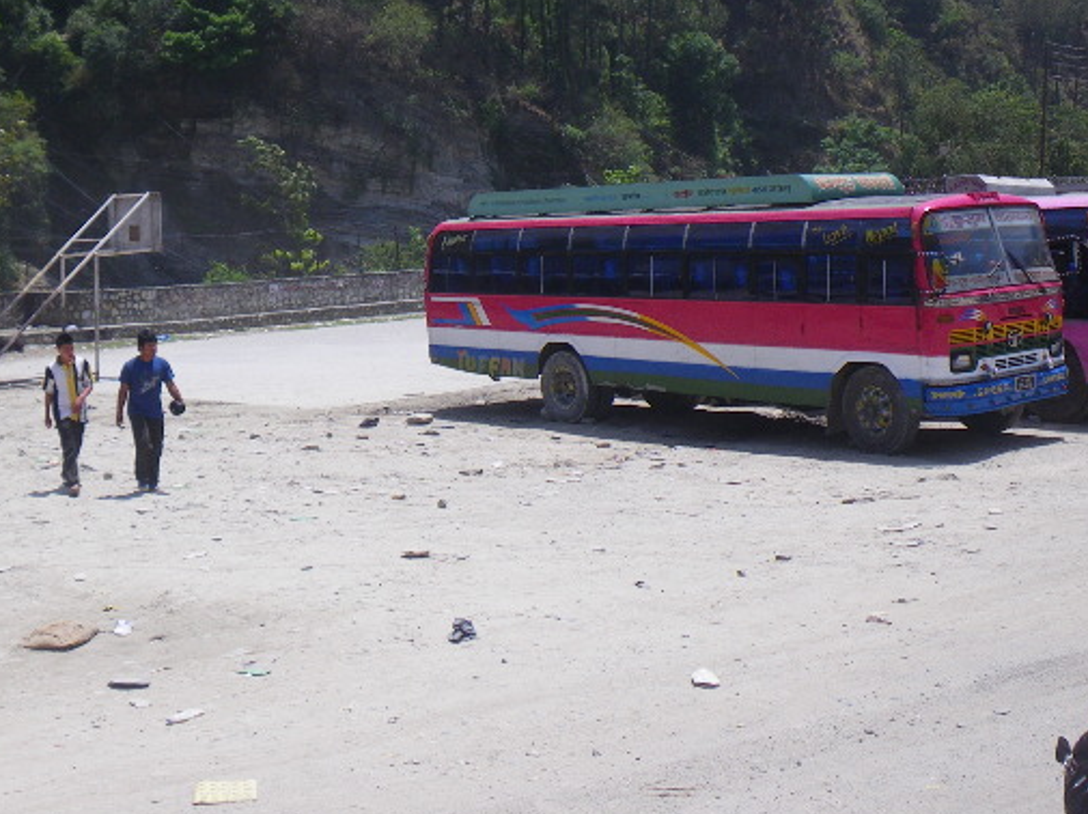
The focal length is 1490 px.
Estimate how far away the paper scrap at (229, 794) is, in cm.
685.0
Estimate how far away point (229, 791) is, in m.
6.83
